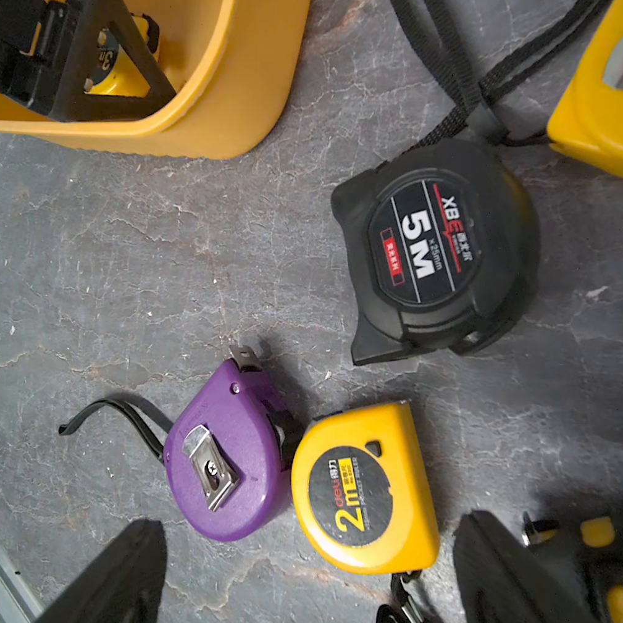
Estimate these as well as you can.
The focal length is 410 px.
measured fingertip distance to the black tape measure at (435,216): 10.2 cm.
the smooth yellow storage box at (229,8) alignment move from the gripper axis: Left by 3.4 cm and up by 11.6 cm.
gripper lateral delta to the purple tape measure at (233,438): Left by 3.6 cm.
axial distance tip to the purple tape measure at (233,438): 8.6 cm.
